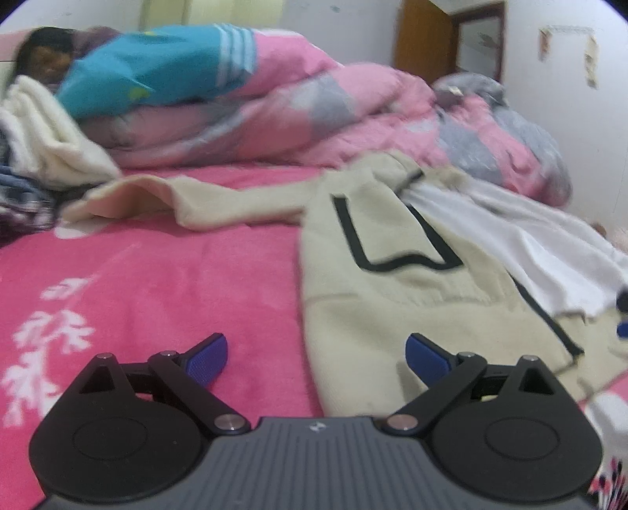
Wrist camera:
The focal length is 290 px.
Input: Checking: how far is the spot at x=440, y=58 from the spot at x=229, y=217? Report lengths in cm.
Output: Approximately 290.9 cm.
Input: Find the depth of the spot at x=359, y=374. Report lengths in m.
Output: Approximately 0.136 m.
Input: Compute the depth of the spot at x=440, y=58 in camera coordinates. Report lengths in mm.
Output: Somewhere near 2055 mm.
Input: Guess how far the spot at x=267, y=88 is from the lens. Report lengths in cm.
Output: Around 52.9 cm.
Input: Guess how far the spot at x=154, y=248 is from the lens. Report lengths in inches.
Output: Maybe 9.7 in.
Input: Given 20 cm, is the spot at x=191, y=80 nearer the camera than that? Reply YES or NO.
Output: NO
